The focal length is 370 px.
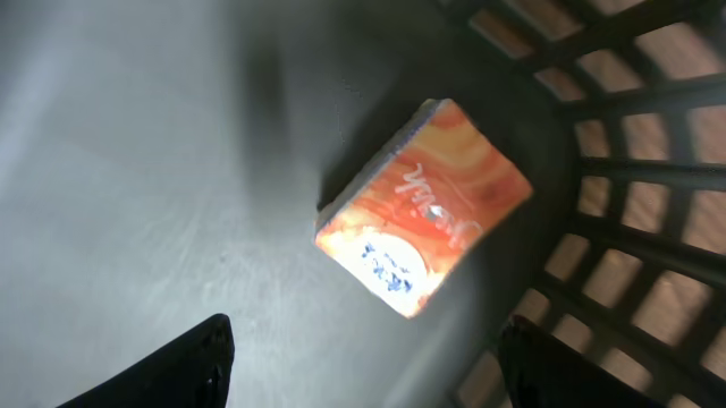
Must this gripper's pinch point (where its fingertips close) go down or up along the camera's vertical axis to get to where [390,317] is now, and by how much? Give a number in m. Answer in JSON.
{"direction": "down", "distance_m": 0.022}

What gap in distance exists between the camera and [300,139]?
0.16 metres

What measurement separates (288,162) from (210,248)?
51 millimetres

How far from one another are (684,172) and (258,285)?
0.17m

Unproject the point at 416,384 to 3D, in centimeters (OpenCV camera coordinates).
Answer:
(2.6, 9.3, 18.9)

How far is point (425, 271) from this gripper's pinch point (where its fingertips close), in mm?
57

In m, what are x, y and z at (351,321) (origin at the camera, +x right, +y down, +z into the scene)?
(-0.007, 0.057, 0.178)

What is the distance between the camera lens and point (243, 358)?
174 millimetres

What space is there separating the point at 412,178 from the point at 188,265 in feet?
0.34

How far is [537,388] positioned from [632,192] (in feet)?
0.35

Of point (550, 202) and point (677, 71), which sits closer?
point (677, 71)

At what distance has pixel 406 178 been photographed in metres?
0.14

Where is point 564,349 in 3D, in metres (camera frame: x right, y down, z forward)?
(0.039, 0.029, 0.072)

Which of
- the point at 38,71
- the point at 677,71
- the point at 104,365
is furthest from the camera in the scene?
the point at 104,365

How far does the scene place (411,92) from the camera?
16.1cm

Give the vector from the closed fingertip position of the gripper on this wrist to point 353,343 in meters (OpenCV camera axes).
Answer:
(-0.005, 0.035, 0.085)

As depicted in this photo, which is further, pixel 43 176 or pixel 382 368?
pixel 382 368

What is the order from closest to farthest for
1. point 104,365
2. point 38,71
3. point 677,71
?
point 677,71 → point 38,71 → point 104,365

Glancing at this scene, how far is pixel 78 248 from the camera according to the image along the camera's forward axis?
0.504 feet

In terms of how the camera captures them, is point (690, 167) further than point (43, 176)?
No

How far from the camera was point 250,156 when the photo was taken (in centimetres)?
15.7

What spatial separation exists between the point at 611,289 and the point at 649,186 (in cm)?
4.2

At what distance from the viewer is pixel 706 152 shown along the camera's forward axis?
0.12 m

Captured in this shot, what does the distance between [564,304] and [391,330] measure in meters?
0.08

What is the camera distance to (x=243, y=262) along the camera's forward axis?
16.5 cm

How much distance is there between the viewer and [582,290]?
152mm

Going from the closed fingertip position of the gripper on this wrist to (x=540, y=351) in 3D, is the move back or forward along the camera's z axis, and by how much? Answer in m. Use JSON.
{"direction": "back", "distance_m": 0.022}
